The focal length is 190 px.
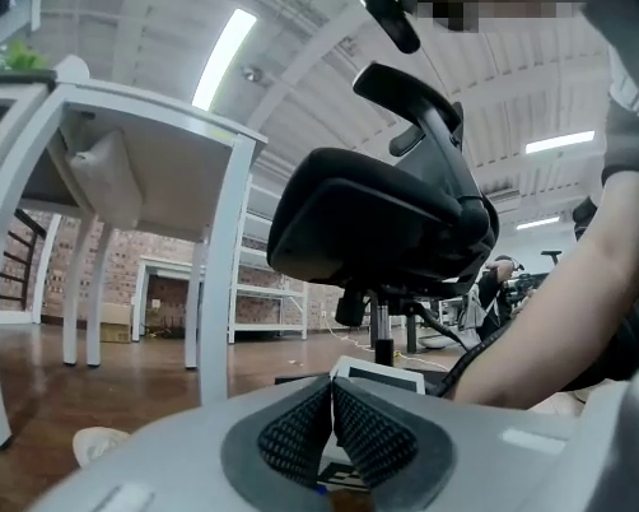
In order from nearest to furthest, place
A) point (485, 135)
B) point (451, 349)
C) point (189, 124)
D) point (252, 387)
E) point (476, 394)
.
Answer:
point (476, 394) < point (189, 124) < point (252, 387) < point (451, 349) < point (485, 135)

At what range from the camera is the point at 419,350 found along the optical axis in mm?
1325

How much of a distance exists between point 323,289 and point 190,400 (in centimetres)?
320.8

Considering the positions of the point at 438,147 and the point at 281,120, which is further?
the point at 281,120

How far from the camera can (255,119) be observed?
2319mm

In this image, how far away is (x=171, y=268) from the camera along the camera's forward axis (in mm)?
1590

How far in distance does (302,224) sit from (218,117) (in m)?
0.400

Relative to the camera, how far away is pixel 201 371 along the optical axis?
286 mm

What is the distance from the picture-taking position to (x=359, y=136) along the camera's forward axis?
286.0 cm

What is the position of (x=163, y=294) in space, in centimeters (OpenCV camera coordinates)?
(-178.1, 39.1, 184.9)

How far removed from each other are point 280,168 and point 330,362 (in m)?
3.133

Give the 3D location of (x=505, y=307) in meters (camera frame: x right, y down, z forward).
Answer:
(1.476, 0.365, 1.112)

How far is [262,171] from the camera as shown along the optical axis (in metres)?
3.207

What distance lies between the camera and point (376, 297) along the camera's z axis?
469 millimetres

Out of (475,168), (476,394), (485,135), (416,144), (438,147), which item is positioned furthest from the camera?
(475,168)

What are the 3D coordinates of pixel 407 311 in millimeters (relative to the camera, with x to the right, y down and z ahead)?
(223, 137, 444)

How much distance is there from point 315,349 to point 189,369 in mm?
1075

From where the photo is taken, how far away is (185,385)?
1.889 ft

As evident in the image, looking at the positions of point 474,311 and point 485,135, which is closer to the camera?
point 474,311

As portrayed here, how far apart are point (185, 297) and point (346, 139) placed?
3.232 metres

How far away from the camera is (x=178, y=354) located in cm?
103.8

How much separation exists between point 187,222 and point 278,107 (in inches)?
97.74

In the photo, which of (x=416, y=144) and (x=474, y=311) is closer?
(x=416, y=144)
